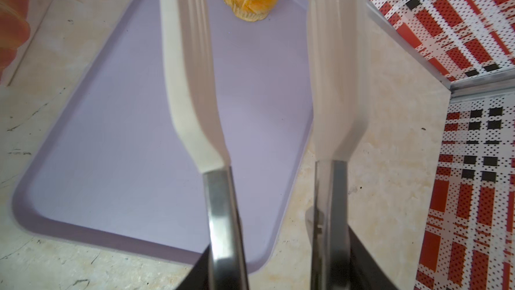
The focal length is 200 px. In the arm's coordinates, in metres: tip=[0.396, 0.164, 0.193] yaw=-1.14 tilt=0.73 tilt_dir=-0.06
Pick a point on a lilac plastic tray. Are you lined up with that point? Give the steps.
Lilac plastic tray: at (109, 189)
Going straight down, the gripper lands at: (227, 179)
Offset right in the picture ≈ -0.122 m
Offset up in the picture ≈ -0.003 m
Picture right, in the arm's axes = (cos(yaw), sin(yaw)) = (cos(-1.14), sin(-1.14)) = (0.418, -0.909)
Picture up, in the arm's axes = (-sin(yaw), cos(yaw)) = (0.909, 0.418)
Move = offset right × picture right + offset up × picture up = -0.122 × (0.418, -0.909) + (-0.003) × (0.909, 0.418) = (-0.054, 0.110) m
Goal = tip + move = (0.396, 0.164) + (-0.054, 0.110) = (0.342, 0.274) m
Distance to move = √((-0.054)² + 0.110²) = 0.123 m
Lined up (within 0.02 m)? 0.123 ≥ 0.02, so no
